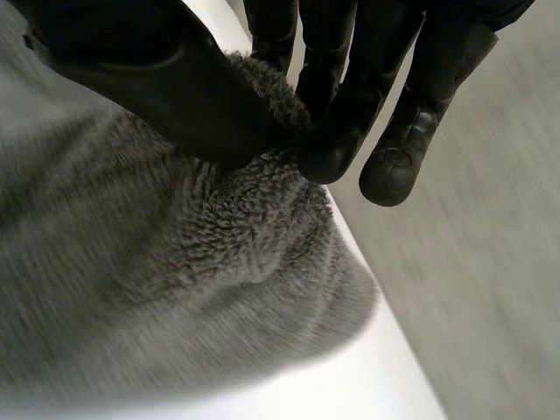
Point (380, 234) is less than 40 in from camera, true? yes
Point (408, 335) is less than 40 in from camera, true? yes
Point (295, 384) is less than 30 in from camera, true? yes
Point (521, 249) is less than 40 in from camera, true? yes
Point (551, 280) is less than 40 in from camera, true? yes
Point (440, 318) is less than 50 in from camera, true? yes
